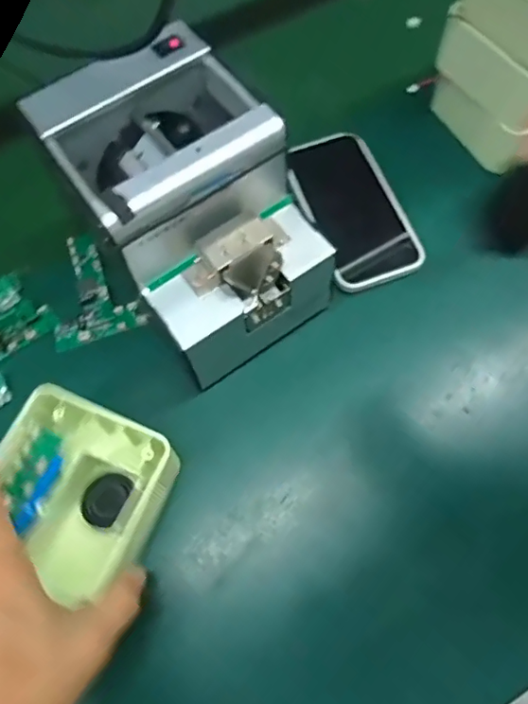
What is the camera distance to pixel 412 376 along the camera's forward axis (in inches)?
19.96

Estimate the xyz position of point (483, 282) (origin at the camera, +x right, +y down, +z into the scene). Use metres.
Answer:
(0.191, -0.061, 0.465)

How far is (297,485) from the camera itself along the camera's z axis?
1.640 ft

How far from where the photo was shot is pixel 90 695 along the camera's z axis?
35.2 cm

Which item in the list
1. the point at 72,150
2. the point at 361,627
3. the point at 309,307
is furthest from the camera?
the point at 361,627

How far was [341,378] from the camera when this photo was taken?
517 millimetres

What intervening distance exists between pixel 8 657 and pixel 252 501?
25.6 cm

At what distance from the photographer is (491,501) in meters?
0.479

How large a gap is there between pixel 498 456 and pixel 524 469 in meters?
0.024

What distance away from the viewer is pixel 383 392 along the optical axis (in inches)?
20.19

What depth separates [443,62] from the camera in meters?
0.442

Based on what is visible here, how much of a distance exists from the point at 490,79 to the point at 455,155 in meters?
0.085

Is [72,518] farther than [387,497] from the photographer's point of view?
No

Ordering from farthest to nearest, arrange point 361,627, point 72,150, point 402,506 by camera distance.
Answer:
point 402,506, point 361,627, point 72,150

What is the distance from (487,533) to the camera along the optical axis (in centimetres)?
47.2

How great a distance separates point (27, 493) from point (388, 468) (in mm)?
315

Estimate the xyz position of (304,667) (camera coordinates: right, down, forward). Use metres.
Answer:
(0.032, 0.248, 0.420)

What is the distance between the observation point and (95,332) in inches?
16.66

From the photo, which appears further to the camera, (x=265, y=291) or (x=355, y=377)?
(x=355, y=377)

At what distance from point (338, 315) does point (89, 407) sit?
25.5cm

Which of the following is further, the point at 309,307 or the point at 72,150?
the point at 309,307

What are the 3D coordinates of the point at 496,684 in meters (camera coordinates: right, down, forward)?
(0.181, 0.259, 0.416)

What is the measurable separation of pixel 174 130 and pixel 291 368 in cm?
23.8
